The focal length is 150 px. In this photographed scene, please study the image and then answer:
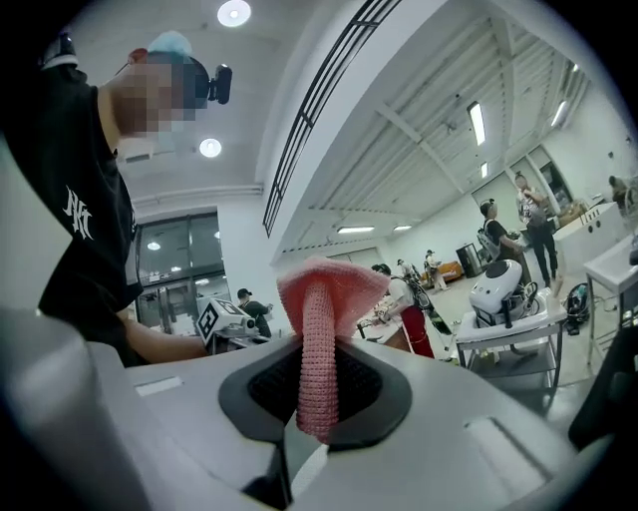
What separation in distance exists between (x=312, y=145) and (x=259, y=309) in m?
2.661

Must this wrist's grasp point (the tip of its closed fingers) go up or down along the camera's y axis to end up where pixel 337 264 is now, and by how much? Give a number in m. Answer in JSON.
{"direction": "up", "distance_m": 0.050}

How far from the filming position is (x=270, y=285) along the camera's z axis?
3904 mm

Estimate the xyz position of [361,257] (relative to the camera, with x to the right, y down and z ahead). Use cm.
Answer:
(169.5, -8.8, 584.2)

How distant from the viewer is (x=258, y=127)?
2.773 metres

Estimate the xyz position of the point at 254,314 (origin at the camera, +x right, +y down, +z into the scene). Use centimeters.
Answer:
(-113.0, 96.7, 247.5)

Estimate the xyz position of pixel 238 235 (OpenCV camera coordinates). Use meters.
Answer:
(-2.288, -0.723, 4.007)

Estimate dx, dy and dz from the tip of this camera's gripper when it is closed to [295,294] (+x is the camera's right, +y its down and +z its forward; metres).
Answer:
(-0.010, -0.027, 0.005)

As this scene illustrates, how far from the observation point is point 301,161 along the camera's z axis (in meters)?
1.788

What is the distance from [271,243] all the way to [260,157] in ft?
7.939

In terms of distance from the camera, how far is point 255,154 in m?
3.447

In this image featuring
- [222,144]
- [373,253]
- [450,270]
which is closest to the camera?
[222,144]

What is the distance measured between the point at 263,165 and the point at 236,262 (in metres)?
2.874

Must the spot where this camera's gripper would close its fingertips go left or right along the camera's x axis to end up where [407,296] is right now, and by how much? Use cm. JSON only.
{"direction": "right", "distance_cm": 99.4}

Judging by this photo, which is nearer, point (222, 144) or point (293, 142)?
point (293, 142)

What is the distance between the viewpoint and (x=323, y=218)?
3184mm

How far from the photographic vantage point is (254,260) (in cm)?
396.6

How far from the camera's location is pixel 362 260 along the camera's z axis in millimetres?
5801

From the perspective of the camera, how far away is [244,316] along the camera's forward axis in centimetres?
27.8

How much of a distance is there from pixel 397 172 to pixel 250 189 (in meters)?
4.191

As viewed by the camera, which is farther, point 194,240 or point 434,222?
point 434,222

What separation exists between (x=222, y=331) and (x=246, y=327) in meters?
0.049

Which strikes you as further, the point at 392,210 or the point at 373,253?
the point at 373,253

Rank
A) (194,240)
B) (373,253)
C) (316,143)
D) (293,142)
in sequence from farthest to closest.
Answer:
(373,253) → (194,240) → (293,142) → (316,143)

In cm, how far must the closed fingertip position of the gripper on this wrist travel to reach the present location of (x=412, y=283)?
181.8

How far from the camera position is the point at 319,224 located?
3.450 meters

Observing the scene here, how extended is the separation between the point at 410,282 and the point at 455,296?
3193 mm
